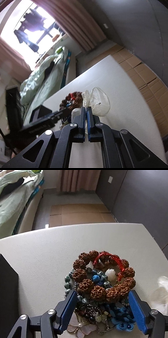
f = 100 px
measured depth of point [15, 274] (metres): 0.130
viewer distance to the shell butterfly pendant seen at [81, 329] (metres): 0.102
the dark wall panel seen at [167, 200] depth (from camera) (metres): 0.386
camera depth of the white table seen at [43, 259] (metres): 0.163
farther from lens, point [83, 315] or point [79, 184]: point [79, 184]
